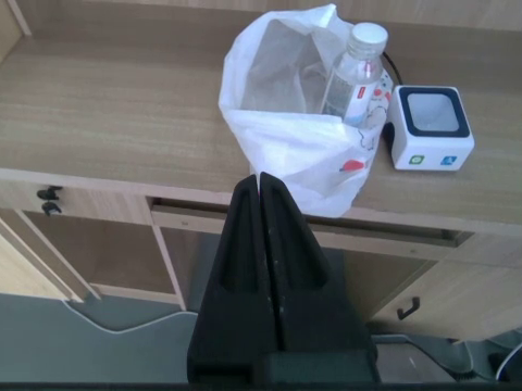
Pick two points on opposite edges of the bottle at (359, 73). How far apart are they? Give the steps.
Real size ≈ 5.3 cm
Edges: (334, 64), (378, 80)
Apparent size = sqrt((378 - 334)^2 + (80 - 64)^2) = 47 px
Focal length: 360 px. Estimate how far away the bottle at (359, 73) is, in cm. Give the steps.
Depth = focal length * real size / apparent size = 360 * 5.3 / 47 = 40.6 cm
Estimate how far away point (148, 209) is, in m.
0.577
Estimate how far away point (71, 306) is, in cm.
108.1
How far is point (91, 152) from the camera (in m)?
0.529
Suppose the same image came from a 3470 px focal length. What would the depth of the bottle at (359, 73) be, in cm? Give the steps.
Depth = focal length * real size / apparent size = 3470 * 5.3 / 47 = 391.3 cm
